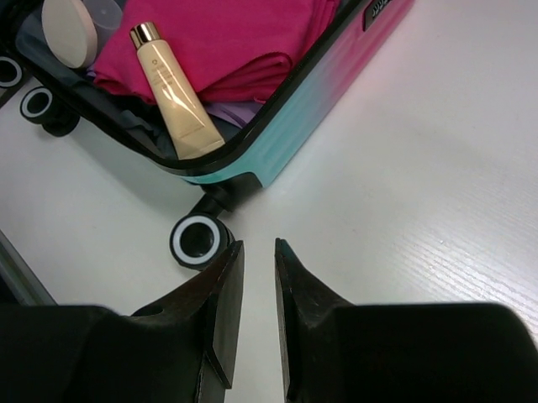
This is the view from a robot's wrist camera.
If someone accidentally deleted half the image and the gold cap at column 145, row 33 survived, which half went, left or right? right
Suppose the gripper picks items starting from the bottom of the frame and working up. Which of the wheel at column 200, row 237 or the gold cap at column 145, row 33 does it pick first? the wheel
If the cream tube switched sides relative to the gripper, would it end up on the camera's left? no
